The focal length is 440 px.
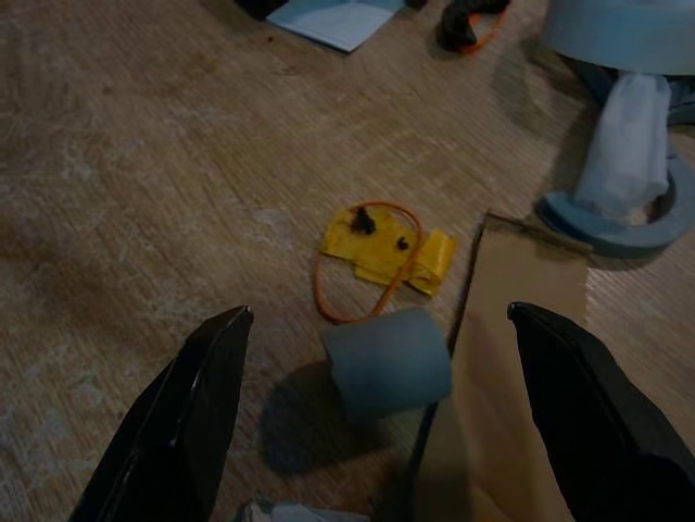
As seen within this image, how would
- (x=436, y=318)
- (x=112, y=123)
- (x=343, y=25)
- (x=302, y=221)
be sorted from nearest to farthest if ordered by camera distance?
(x=436, y=318)
(x=302, y=221)
(x=112, y=123)
(x=343, y=25)

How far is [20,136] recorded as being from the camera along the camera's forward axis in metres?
0.189

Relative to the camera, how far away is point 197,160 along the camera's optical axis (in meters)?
0.185

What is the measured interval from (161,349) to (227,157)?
8.5 cm

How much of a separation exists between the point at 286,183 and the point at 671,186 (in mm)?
150

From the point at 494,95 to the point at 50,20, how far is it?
23.2cm

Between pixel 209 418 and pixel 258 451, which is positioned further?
pixel 258 451

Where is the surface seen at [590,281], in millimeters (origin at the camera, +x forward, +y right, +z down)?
(154, 84, 9)

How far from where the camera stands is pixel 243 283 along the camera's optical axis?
0.505 ft

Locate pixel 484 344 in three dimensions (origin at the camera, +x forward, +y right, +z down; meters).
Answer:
(0.140, 0.043, 0.028)

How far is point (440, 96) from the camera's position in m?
0.209

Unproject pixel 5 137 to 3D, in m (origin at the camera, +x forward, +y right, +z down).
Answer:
(0.189, -0.147, -0.051)

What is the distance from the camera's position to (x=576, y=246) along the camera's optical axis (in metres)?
0.158

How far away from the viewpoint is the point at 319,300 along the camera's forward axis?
149mm

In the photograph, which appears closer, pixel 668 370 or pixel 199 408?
pixel 199 408

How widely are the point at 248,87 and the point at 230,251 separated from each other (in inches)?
3.67

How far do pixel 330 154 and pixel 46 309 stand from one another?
0.389ft

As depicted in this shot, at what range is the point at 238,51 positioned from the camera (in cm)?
22.5

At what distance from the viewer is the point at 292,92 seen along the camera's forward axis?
0.685 ft

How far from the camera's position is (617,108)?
0.542 ft

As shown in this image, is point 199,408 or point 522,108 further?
point 522,108

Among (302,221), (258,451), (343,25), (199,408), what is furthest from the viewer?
(343,25)

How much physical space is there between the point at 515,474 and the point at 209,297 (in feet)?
0.353
